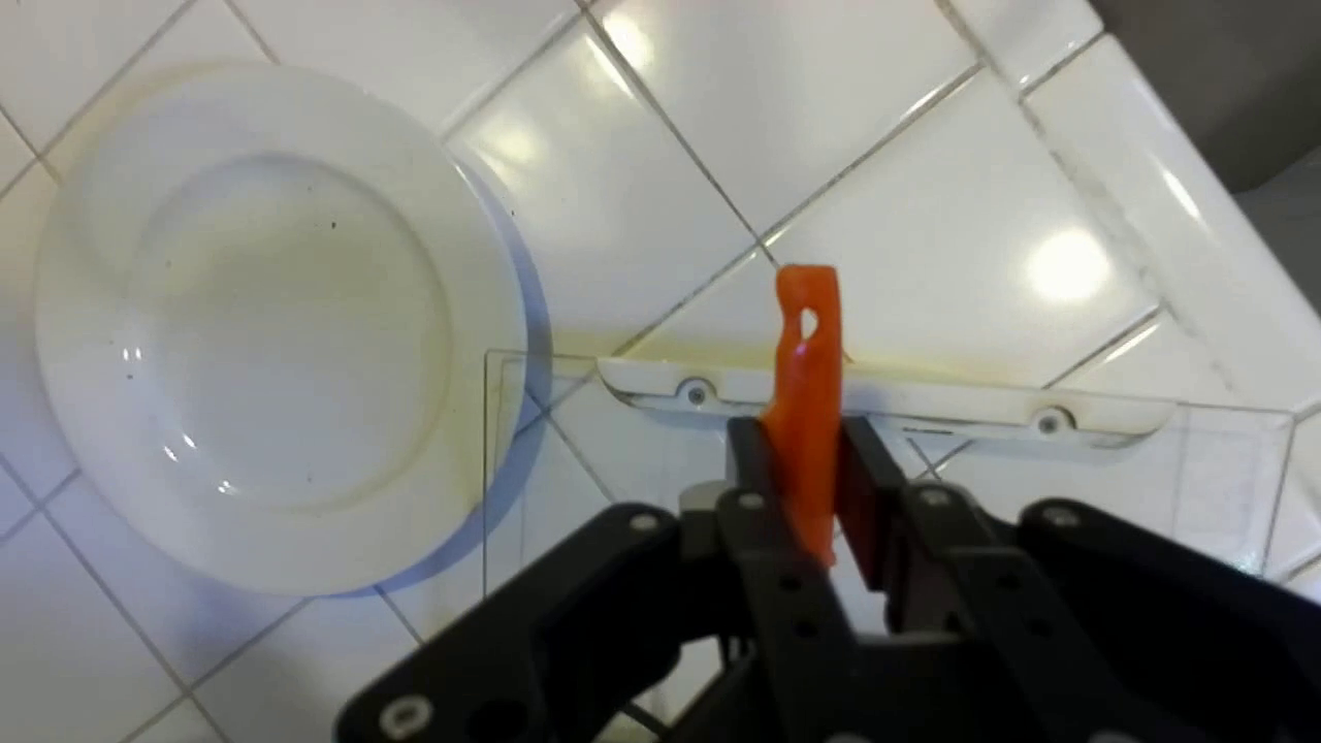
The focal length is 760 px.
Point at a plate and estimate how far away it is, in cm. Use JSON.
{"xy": [290, 340], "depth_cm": 31.7}
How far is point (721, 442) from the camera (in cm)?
30.8
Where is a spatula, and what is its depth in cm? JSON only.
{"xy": [813, 356], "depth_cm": 15.9}
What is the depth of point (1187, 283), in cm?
27.9
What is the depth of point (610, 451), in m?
0.315
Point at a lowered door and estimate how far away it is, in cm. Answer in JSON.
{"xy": [1041, 481], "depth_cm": 29.4}
